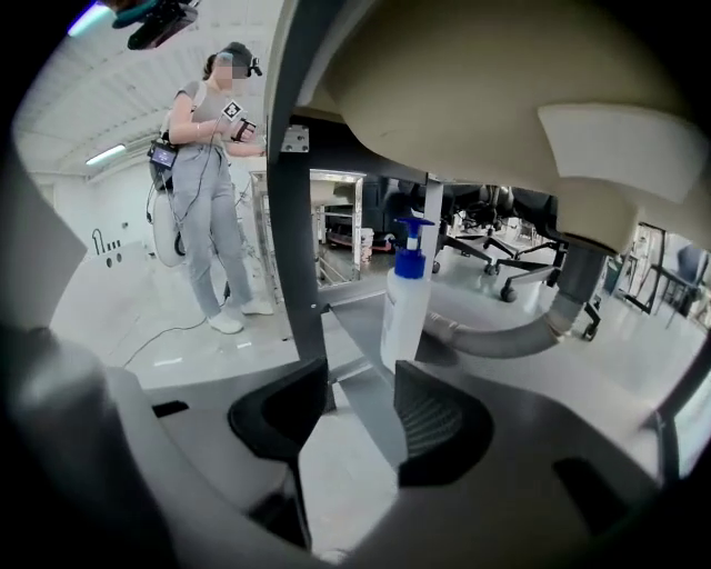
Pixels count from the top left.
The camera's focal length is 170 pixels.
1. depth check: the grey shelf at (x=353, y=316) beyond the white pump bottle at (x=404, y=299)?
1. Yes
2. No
1.
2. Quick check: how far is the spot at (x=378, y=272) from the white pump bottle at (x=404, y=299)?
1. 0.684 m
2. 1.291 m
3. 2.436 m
1.
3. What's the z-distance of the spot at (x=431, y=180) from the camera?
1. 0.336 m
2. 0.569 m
1.
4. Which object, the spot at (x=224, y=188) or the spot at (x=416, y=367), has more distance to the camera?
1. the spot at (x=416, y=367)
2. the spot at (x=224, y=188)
2.
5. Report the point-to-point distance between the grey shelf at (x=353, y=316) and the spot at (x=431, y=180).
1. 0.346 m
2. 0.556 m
1.
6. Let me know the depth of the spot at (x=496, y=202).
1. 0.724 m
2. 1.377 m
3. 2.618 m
1.
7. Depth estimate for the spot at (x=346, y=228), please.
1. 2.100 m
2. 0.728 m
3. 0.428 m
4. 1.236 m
4.
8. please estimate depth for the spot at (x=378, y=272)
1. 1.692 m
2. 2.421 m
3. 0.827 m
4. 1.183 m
3.
